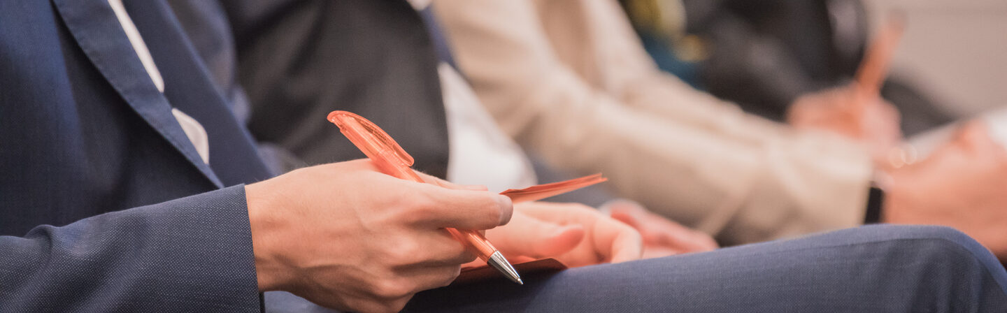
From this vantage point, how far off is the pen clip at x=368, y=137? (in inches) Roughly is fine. I'd say 19 in.
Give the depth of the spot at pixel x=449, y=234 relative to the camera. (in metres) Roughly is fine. It's 0.46 m away.
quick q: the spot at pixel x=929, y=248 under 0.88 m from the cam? yes
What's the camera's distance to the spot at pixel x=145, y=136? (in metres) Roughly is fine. Roughly 0.56 m from the viewpoint.
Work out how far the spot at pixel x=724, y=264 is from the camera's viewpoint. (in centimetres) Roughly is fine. 51 cm, roughly.
